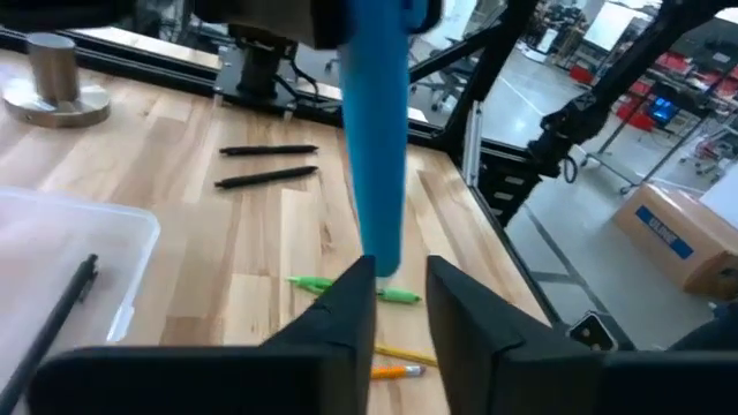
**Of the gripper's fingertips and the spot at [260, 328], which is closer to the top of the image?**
the gripper's fingertips

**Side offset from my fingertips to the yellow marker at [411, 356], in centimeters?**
2.5 cm right

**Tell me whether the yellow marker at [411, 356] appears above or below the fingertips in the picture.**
below

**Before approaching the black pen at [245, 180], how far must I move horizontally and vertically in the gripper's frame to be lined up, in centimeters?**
16.2 cm left, 6.2 cm down

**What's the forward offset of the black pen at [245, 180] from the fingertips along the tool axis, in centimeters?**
33.3 cm

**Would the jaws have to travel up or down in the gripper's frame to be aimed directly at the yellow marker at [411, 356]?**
down

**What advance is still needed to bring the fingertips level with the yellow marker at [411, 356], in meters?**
0.175 m

